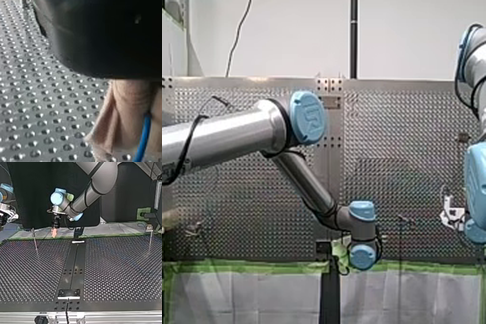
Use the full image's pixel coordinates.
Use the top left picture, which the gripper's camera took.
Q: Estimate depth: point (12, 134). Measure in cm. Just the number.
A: 34.3
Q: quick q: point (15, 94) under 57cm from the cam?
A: Yes
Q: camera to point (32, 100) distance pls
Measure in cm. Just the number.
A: 39.6
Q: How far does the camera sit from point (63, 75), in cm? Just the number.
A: 44.2
